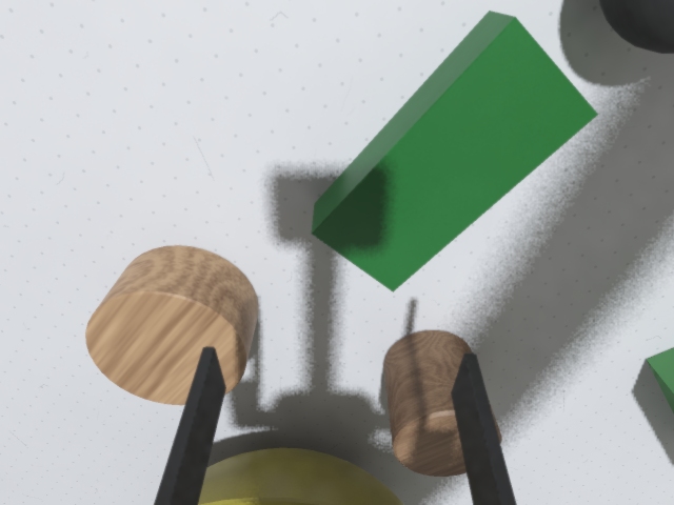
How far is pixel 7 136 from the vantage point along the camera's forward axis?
0.150 meters

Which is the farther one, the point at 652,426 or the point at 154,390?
the point at 652,426

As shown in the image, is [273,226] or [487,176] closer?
[487,176]

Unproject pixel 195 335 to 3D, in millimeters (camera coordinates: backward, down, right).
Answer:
(-158, 30, -51)

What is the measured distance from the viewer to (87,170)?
157mm

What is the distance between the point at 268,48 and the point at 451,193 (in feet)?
0.238

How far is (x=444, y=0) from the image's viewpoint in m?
0.128

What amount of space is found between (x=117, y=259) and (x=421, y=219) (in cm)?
12.4

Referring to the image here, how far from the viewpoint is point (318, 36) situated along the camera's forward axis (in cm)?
13.3

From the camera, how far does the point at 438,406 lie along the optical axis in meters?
0.163

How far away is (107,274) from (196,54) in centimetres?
9.9

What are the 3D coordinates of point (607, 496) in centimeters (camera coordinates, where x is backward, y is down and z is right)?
(-27.3, 15.3, 16.9)

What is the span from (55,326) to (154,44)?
0.448ft

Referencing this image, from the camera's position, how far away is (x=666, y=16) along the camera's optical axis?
100 millimetres

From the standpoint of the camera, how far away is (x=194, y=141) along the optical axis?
5.95 inches

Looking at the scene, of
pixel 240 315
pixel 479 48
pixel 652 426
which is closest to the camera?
pixel 479 48

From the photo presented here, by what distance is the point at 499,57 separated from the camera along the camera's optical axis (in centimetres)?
11.5

